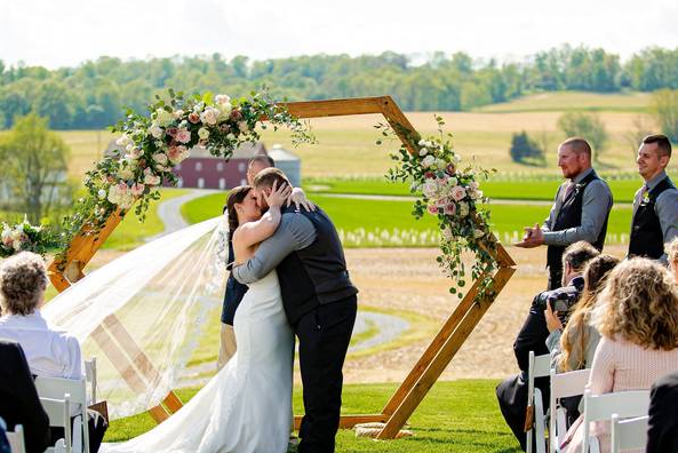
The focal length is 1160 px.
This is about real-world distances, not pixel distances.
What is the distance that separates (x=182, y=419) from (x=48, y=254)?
6.41ft

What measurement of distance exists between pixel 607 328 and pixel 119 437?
555cm

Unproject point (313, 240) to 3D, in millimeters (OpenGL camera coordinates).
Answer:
(-186, -106, -8538)

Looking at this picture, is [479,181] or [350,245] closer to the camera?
[479,181]

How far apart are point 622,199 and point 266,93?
205 ft

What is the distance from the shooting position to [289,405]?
8693 millimetres

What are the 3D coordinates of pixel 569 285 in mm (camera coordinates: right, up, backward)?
(1425, -364, -7164)

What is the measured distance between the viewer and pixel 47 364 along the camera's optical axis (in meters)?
6.27

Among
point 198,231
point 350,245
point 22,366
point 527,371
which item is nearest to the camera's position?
point 22,366

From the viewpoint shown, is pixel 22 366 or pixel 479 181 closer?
pixel 22 366

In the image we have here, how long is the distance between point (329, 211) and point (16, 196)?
703 inches

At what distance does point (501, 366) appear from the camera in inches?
759

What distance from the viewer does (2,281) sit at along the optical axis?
6.06 m

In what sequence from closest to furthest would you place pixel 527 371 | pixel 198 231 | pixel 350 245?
1. pixel 527 371
2. pixel 198 231
3. pixel 350 245

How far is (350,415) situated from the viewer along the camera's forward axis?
1062 cm

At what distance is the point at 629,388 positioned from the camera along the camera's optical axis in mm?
5677

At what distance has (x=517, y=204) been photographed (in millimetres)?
71494

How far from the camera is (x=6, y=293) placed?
6063mm

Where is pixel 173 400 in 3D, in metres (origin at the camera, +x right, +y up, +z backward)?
(-1.45, -1.53, -10.06)

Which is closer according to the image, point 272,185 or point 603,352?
point 603,352

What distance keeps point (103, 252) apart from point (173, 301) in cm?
3727

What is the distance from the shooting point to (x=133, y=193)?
9.81m

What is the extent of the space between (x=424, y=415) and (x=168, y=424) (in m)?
3.36
